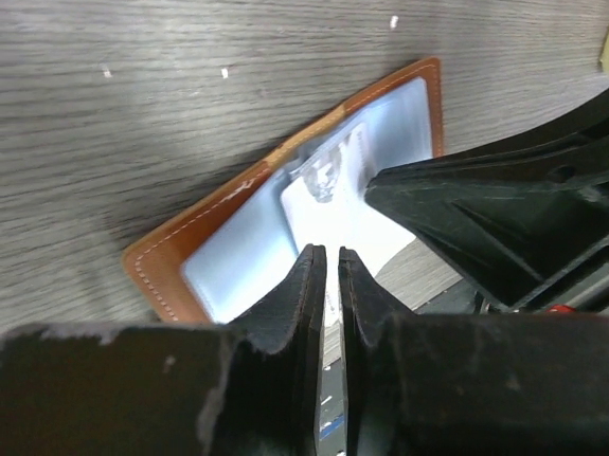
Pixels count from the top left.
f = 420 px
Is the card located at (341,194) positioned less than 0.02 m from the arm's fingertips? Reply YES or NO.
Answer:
NO.
